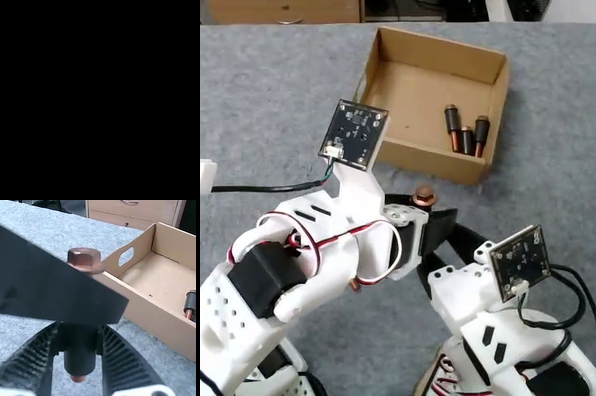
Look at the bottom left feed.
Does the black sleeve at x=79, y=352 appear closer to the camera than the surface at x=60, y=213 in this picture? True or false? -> True.
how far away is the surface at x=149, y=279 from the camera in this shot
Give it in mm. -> Around 399 mm.
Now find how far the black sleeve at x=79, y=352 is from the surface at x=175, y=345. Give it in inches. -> Around 8.5 in.
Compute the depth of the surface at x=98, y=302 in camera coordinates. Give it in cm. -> Around 11.0 cm.
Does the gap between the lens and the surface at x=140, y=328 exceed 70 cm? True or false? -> False.
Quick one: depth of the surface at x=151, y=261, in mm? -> Around 431 mm.
